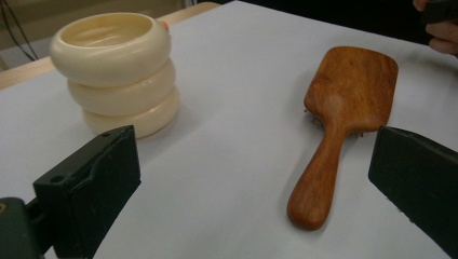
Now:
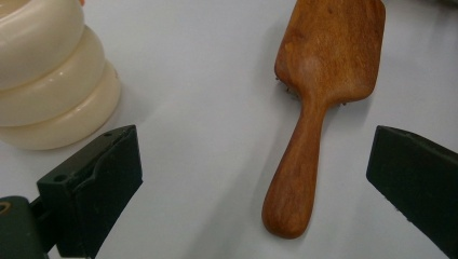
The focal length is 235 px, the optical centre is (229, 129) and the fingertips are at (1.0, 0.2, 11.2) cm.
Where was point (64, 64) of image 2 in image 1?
[153, 75]
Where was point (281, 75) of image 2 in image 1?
[309, 106]
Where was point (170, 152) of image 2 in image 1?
[211, 156]
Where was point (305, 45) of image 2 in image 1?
[330, 86]
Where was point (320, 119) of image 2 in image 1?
[340, 141]
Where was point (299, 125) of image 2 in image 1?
[322, 143]
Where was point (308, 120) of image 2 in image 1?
[330, 140]
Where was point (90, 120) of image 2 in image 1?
[155, 122]
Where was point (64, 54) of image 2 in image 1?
[155, 69]
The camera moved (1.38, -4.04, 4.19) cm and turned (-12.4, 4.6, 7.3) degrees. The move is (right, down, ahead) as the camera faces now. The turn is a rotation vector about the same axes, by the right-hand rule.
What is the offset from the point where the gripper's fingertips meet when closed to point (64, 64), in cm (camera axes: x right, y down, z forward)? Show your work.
Match in image 1: (153, 75)
Lens distortion: small
Without the rotation = (153, 75) rotated by (12.4, -4.6, -7.3) degrees = (114, 28)
Parallax in x = 114 - 64 = 50 px
Pixels from centre = 114 - 229 = -115 px
Depth = (focal length * move right - pixels from centre * move ahead) / parallax = (235 * 1.38 - (-115) * 4.19) / 50 = (324.3 - (-481.85)) / 50 = 806.15 / 50 = 16.1 cm
Right of the camera = (x - centre x) * depth / focal length = (64 - 229) * 16.1 / 235 = -11.3 cm
Down from the camera = (y - centre y) * depth / focal length = (64 - 129) * 16.1 / 235 = -4.5 cm
Offset = (right, down, depth) - fingertips = (-11.3, -4.5, 16.1) - (1.0, 0.2, 11.2) = (-12.3, -4.7, 4.9) cm
Between the fingers? no
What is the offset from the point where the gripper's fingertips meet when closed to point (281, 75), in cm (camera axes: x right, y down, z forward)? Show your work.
Match in image 1: (309, 106)
Lens distortion: small
Without the rotation = (309, 106) rotated by (12.4, -4.6, -7.3) degrees = (285, 45)
Parallax in y = 45 - 75 = -30 px
Pixels from centre = 45 - 129 = -84 px
Depth = (focal length * move down - pixels from centre * move ahead) / parallax = (235 * (-4.04) - (-84) * 4.19) / (-30) = (-949.4 - (-351.96)) / (-30) = -597.44 / (-30) = 19.9 cm
Right of the camera = (x - centre x) * depth / focal length = (281 - 229) * 19.9 / 235 = 4.4 cm
Down from the camera = (y - centre y) * depth / focal length = (75 - 129) * 19.9 / 235 = -4.6 cm
Offset = (right, down, depth) - fingertips = (4.4, -4.6, 19.9) - (1.0, 0.2, 11.2) = (3.4, -4.8, 8.7) cm
Between the fingers? no
